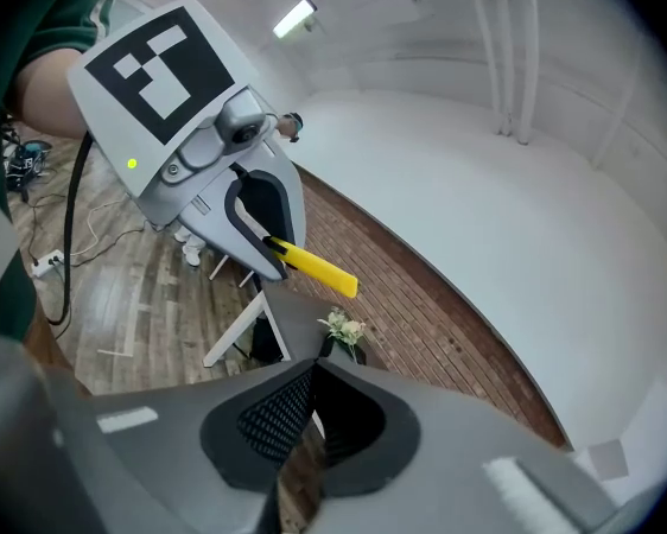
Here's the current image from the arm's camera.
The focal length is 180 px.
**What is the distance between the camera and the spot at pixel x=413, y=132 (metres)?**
1.446 metres

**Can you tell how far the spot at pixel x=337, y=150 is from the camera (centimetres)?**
194.6 centimetres

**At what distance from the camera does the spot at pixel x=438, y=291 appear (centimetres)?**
114.3 centimetres

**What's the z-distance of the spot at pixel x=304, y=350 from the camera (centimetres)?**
62.9 centimetres

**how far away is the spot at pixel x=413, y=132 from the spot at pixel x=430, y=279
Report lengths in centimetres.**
141.3 centimetres

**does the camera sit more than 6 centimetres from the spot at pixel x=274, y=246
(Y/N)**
Y

